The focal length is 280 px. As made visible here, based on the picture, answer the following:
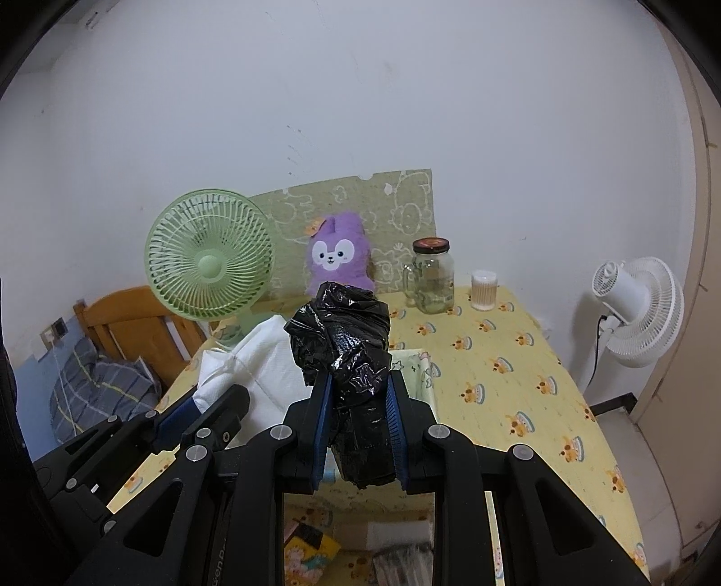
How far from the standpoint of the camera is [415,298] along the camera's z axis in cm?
56.5

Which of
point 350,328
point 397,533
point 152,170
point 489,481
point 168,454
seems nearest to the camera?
point 489,481

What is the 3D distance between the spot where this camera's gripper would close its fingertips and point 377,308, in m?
0.042

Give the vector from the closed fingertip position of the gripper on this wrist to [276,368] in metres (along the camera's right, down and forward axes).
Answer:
(-0.048, -0.002, 0.023)

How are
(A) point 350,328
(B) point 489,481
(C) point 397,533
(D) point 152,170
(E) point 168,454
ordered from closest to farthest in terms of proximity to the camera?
(B) point 489,481
(A) point 350,328
(C) point 397,533
(E) point 168,454
(D) point 152,170

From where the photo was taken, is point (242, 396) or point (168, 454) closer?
point (242, 396)

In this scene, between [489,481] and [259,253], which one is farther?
[259,253]

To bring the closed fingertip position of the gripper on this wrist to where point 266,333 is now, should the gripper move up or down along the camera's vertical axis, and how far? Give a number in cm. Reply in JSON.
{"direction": "up", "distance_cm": 2.2}

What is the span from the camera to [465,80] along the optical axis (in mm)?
407

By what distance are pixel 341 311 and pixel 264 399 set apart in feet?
0.222

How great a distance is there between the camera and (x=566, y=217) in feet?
1.708

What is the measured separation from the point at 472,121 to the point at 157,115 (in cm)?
79.0

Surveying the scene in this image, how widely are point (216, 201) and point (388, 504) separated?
43.3 cm

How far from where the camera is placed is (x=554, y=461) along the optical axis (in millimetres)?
223

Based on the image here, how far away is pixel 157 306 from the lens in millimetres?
720

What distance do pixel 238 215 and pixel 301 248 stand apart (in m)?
0.270

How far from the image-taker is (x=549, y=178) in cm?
48.4

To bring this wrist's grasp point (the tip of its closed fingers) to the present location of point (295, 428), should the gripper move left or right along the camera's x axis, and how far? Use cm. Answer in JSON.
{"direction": "left", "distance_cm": 2.1}

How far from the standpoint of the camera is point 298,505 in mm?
236

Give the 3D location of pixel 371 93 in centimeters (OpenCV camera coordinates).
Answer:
(2.6, -44.6, 44.8)

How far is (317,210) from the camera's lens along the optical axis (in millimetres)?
587

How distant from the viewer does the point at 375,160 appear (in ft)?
1.718

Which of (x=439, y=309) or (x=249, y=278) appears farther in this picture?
(x=439, y=309)

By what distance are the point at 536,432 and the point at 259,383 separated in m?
0.319

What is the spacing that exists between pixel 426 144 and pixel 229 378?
56.4cm

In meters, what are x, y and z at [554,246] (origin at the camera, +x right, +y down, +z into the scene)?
(0.496, -0.157, 0.561)

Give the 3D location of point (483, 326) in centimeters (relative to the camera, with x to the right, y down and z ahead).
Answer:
(23.5, 3.2, 48.4)
